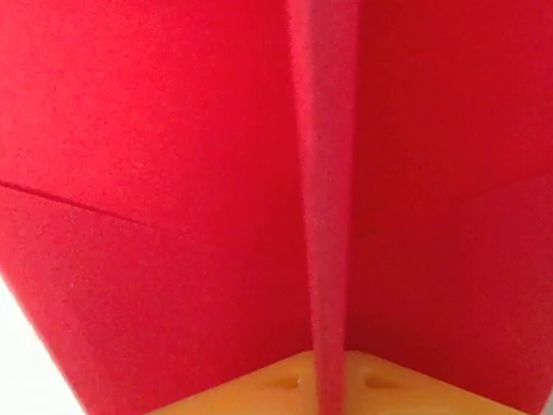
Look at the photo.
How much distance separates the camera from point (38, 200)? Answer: Depth: 10.2 centimetres.
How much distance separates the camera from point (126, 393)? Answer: Depth: 10.5 centimetres.
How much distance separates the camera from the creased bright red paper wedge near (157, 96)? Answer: Depth: 9.6 centimetres.
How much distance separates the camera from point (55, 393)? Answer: Depth: 10.9 centimetres.
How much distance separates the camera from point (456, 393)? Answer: Depth: 7.4 centimetres.
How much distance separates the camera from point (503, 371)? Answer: Depth: 9.5 centimetres.
